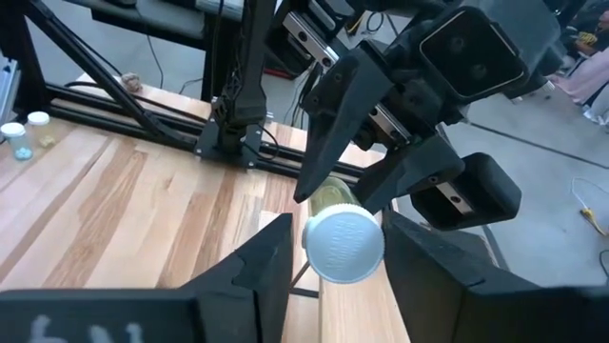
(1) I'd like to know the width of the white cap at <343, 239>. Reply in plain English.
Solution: To fit around the white cap at <343, 239>, the fingers should spread 3 centimeters.
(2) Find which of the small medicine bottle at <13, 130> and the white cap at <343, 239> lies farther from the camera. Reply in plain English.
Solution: Between the small medicine bottle at <13, 130> and the white cap at <343, 239>, the greater distance from the camera belongs to the small medicine bottle.
